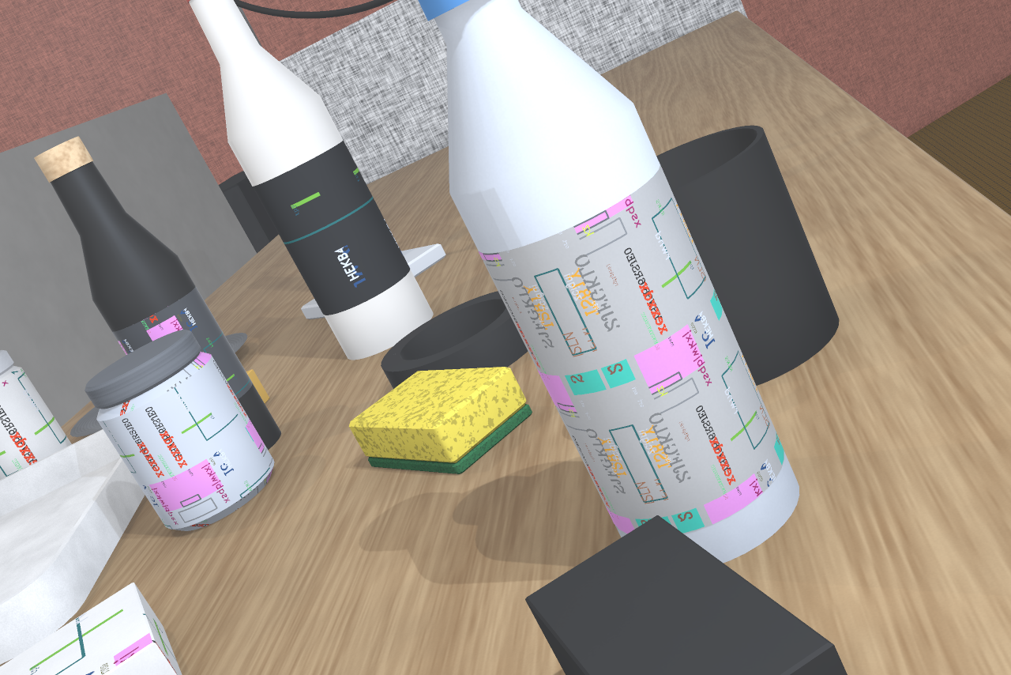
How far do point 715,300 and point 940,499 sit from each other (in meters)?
0.093

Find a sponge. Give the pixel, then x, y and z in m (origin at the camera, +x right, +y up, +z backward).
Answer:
(441, 420), at (-0.031, -0.040, -0.523)

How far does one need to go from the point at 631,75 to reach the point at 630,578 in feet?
4.604

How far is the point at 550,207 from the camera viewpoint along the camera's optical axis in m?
0.321

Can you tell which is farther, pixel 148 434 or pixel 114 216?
pixel 114 216

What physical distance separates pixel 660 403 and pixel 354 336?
50.1 cm

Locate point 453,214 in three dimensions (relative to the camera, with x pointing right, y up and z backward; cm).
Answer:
(-5.9, 13.9, -122.0)

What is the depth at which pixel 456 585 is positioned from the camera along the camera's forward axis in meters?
0.428

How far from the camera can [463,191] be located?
13.14 inches

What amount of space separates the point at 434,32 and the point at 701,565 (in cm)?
164.3

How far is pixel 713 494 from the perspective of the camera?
13.79 inches

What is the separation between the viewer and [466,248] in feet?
3.334

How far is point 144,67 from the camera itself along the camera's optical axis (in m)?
2.743

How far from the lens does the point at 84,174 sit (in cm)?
66.6

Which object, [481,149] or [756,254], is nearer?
[481,149]

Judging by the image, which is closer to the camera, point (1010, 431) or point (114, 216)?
point (1010, 431)

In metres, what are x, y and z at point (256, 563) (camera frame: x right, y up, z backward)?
(-0.126, -0.114, -0.545)

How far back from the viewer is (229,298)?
1428mm
